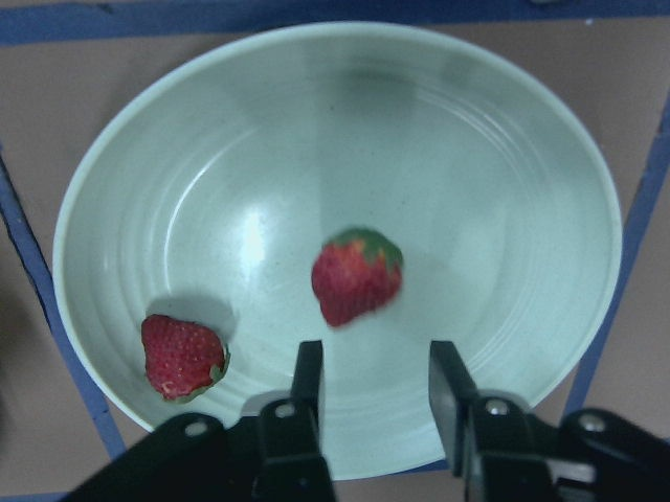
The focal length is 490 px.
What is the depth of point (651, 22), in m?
0.156
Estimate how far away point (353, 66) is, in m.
0.140
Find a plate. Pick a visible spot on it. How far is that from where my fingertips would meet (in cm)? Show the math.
Where the fingertips would meet: pixel (378, 368), depth ~ 15.9 cm
Plate: pixel (300, 133), depth ~ 15.7 cm
Ahead = object depth - fingertip depth = 15.7 - 15.9 = -0.2 cm
Right of the fingertips ~ -2.5 cm
Down from the fingertips ~ -7.6 cm
Total distance = sqrt(ahead**2 + right**2 + down**2) = sqrt((-0.2)**2 + (-2.5)**2 + (-7.6)**2) = 8.0 cm
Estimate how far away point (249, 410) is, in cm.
11.3
